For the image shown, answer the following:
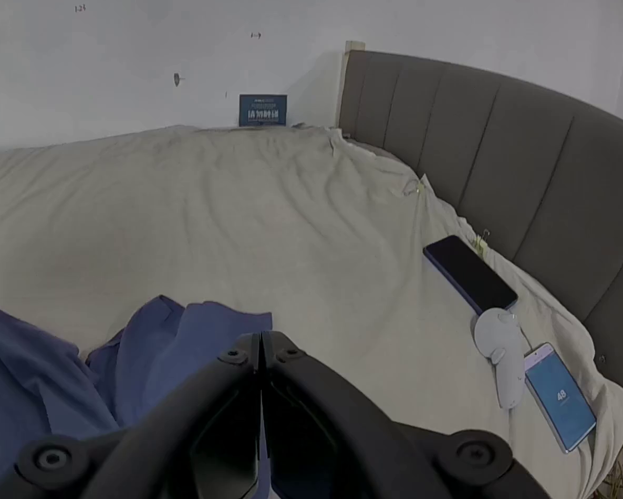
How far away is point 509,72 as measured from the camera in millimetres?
1269

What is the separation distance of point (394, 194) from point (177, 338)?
1.618 feet

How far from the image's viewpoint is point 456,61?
1132mm

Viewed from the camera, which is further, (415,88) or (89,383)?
(415,88)

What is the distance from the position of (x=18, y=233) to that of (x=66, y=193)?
15.6cm

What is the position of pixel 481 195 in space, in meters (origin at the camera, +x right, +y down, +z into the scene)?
(0.318, -0.088, 0.497)

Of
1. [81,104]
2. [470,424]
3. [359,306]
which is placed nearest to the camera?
[470,424]

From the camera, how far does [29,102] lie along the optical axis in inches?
24.64

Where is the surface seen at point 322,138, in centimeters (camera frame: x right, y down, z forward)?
(3.9, -33.8, 87.1)

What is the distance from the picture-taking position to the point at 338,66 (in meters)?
0.987

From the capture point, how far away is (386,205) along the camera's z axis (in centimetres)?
57.1

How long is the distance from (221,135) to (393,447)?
0.934 metres

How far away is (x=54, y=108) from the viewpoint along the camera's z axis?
0.685 meters

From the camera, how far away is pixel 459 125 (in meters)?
0.518

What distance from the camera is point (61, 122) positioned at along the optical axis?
2.375 ft

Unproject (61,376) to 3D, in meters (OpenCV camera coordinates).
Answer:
(-0.228, 0.133, 0.202)

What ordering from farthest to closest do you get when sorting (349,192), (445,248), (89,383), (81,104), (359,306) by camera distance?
1. (81,104)
2. (349,192)
3. (445,248)
4. (359,306)
5. (89,383)

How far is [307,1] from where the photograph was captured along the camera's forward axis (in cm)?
79.8

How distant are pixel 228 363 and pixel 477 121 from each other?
1.902 ft

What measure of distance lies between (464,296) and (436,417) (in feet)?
0.639

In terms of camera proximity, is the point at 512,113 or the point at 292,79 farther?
the point at 292,79

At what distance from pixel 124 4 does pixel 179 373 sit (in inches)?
41.39
